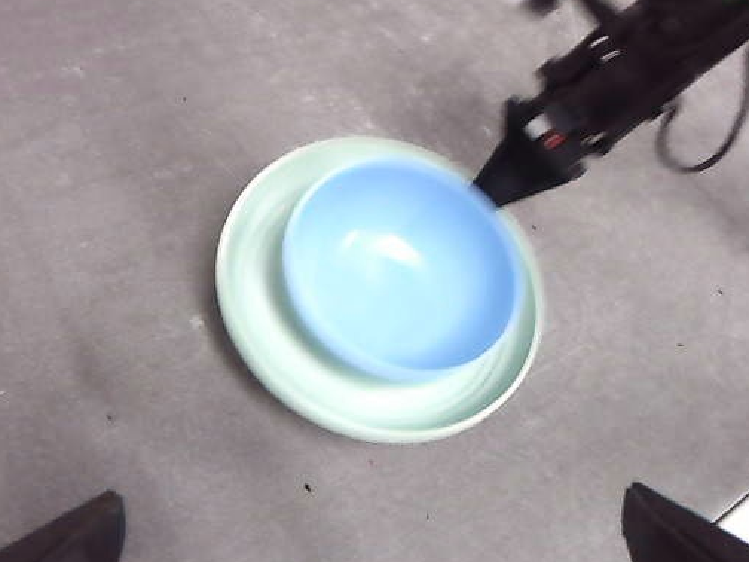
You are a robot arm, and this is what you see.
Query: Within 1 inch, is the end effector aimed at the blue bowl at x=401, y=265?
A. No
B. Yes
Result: A. No
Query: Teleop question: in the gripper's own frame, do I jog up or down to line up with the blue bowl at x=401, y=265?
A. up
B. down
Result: B. down
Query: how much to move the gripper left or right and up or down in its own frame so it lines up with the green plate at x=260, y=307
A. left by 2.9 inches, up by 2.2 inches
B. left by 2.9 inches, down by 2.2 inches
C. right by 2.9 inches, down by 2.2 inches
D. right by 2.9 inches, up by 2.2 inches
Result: B. left by 2.9 inches, down by 2.2 inches
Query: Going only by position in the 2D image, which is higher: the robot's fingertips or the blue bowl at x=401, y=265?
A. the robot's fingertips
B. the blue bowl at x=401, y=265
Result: B. the blue bowl at x=401, y=265
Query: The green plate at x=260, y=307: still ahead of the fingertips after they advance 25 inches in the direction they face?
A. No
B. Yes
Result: A. No
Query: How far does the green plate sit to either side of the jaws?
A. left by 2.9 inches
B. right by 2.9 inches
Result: A. left by 2.9 inches
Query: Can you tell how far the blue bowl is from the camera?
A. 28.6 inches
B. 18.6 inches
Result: B. 18.6 inches
